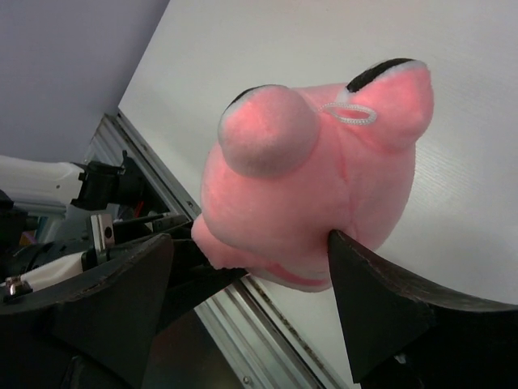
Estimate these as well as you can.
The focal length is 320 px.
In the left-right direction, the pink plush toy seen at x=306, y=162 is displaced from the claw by 2.4 cm to the right.
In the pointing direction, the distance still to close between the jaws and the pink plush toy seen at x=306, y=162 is 1.5 cm.
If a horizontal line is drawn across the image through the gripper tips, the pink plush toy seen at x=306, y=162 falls above it.
